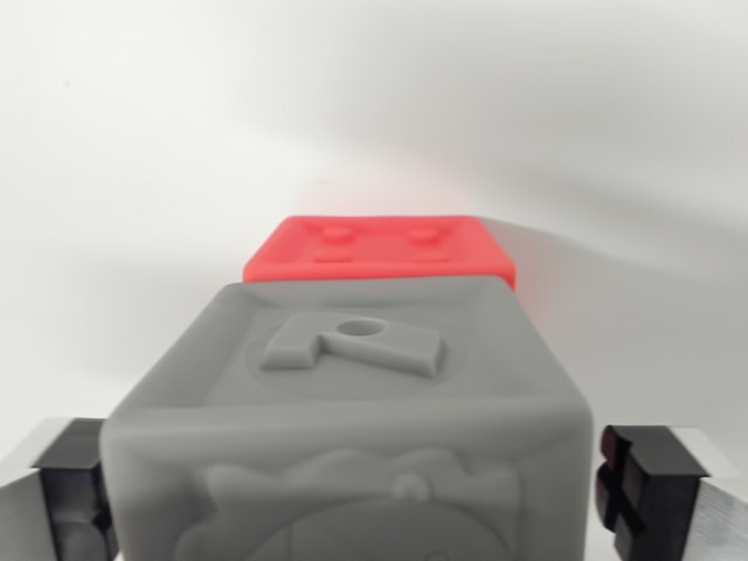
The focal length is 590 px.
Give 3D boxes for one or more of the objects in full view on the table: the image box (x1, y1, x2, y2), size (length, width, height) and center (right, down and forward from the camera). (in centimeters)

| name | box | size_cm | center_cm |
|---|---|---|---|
| red toy block | [243, 216, 515, 288] | [5.2, 0.5, 5.1] | [0.2, -0.9, 13.8] |

